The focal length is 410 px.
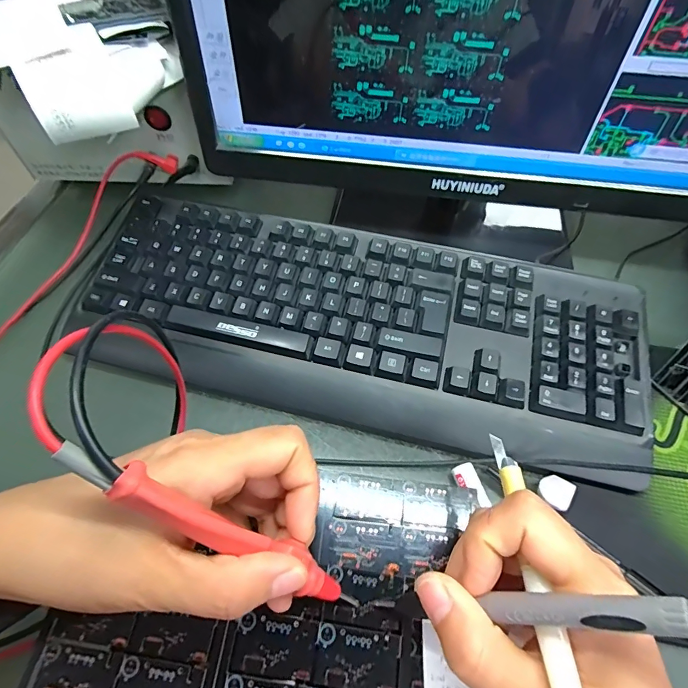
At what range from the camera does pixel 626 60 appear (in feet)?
0.855

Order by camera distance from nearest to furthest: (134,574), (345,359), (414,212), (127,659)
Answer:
(134,574) → (127,659) → (345,359) → (414,212)

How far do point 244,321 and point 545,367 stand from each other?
0.224 metres

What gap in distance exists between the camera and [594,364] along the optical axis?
0.973 ft

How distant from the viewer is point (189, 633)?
0.619 feet

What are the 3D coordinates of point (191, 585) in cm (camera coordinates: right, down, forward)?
(-5.4, 8.6, 14.7)

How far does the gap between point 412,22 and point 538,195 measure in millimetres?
156

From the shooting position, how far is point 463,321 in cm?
31.9

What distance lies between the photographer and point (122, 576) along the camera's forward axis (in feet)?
0.476

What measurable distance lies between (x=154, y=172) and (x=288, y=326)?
232mm

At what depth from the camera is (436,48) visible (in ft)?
0.891

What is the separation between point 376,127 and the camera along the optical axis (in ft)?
1.038

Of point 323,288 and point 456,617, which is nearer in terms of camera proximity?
point 456,617

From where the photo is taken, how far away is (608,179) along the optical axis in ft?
1.035

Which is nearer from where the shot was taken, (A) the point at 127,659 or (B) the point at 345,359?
(A) the point at 127,659

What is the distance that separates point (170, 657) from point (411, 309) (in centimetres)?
24.9

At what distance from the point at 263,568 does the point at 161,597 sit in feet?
0.119

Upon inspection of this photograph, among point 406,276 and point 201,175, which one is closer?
point 406,276

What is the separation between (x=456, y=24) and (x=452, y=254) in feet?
0.497

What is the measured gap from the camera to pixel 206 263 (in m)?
0.339

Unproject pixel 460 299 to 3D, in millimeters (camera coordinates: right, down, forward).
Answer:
(90, -34, 320)

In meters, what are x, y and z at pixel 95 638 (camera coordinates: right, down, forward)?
(-0.112, 0.133, 0.187)

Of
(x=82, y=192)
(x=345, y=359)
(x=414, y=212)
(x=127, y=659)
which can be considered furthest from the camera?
(x=82, y=192)
